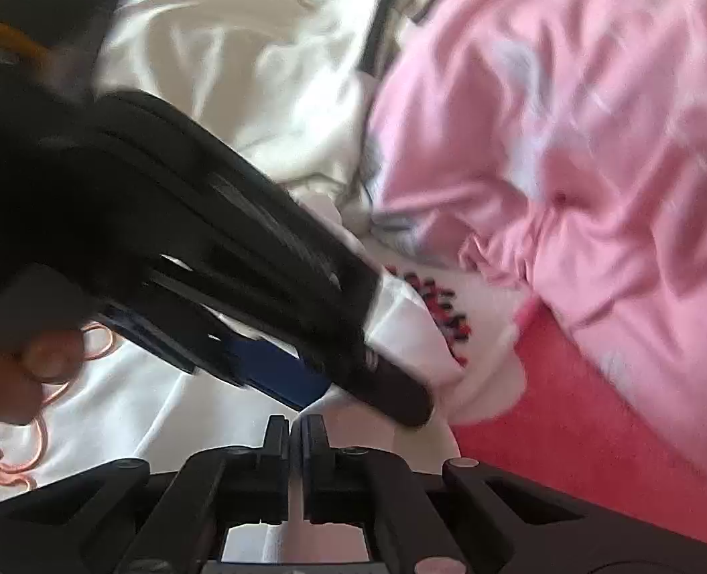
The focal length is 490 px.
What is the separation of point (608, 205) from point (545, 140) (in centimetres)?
4.6

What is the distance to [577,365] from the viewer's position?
0.867ft

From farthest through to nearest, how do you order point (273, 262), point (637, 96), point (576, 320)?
1. point (576, 320)
2. point (637, 96)
3. point (273, 262)

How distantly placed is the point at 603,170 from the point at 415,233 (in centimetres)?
17.7

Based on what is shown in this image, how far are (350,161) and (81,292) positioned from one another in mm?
292

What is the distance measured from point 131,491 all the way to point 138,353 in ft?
0.749

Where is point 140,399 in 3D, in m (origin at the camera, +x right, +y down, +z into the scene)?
(-0.114, 0.061, 0.246)

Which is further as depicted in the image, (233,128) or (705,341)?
(233,128)

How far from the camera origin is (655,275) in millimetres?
223

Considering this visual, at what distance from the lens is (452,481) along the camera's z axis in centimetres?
8.3

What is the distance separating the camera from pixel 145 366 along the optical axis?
26.9 cm

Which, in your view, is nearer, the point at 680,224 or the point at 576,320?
the point at 680,224

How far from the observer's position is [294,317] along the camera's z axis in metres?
0.132

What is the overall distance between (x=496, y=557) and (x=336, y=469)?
40 mm

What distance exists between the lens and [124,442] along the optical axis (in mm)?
220

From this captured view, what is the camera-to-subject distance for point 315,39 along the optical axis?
47.0 centimetres

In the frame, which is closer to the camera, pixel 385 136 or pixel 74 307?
pixel 74 307

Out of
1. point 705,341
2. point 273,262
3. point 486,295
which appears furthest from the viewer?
point 486,295

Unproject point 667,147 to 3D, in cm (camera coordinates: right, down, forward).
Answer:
(12.1, -5.3, 15.6)

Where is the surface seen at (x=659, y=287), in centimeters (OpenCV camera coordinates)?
(16.0, -0.1, 22.4)

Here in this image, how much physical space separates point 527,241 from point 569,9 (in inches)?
6.11

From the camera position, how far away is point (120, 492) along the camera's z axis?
7.0 centimetres

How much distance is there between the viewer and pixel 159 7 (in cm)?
48.4
